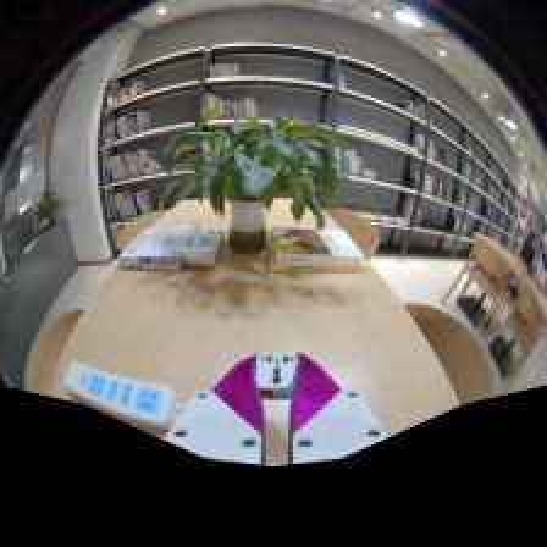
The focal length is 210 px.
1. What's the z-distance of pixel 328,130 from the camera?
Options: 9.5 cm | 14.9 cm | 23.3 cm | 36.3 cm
36.3 cm
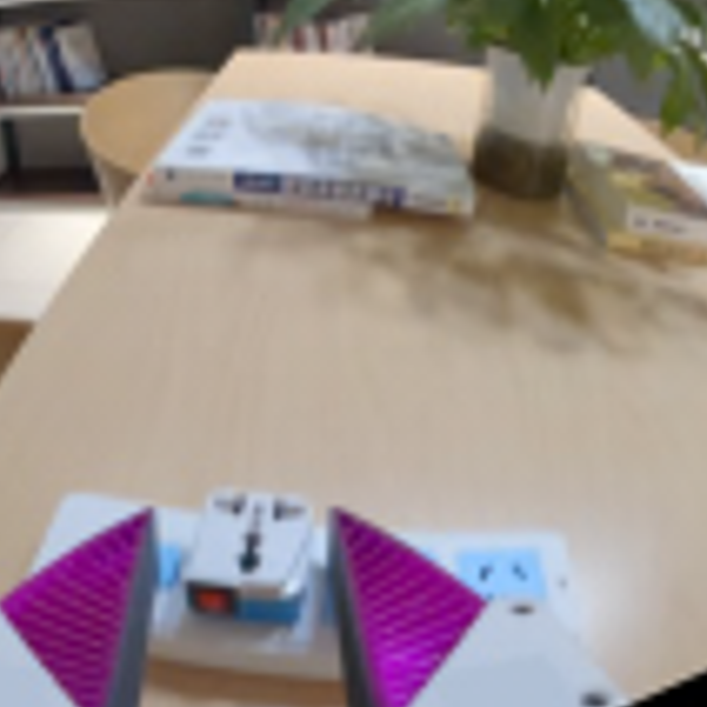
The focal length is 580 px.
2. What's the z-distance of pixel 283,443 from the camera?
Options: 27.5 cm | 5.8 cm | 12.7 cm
27.5 cm
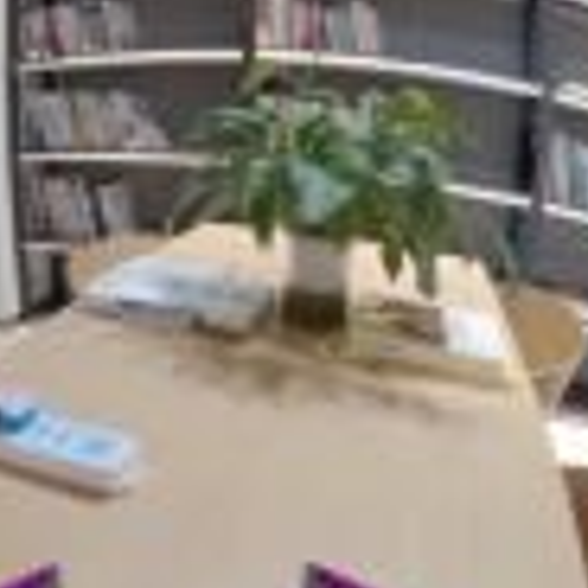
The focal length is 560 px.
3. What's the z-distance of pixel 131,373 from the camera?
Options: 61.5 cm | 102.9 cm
61.5 cm
